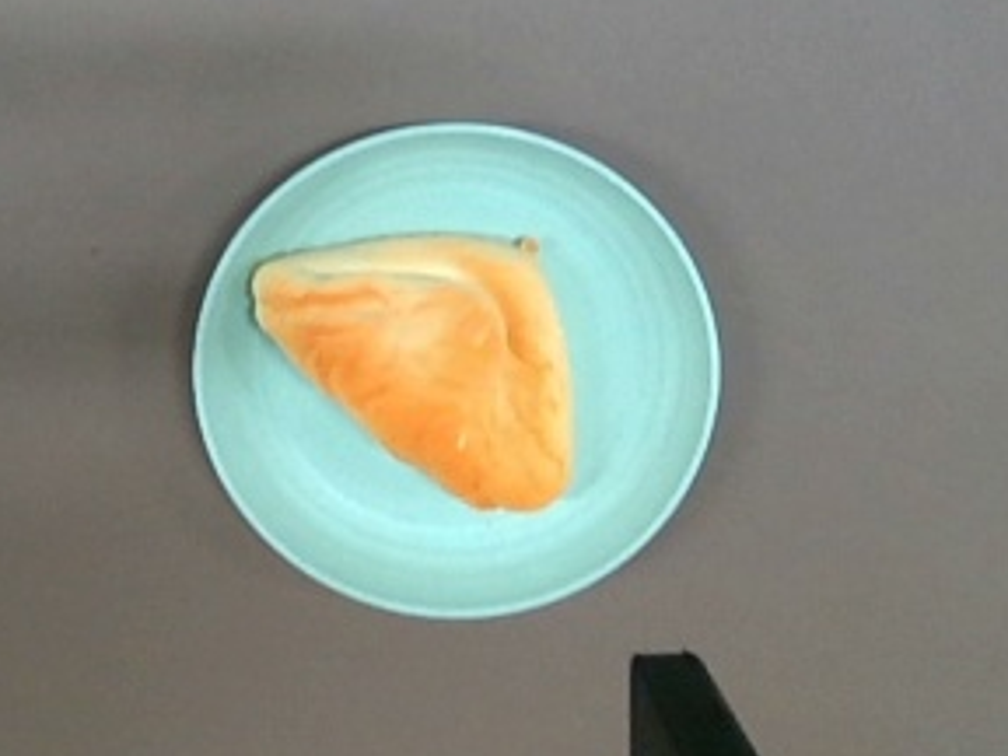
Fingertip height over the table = 37.1 cm
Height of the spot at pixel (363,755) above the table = 0.0 cm
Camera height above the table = 51.0 cm
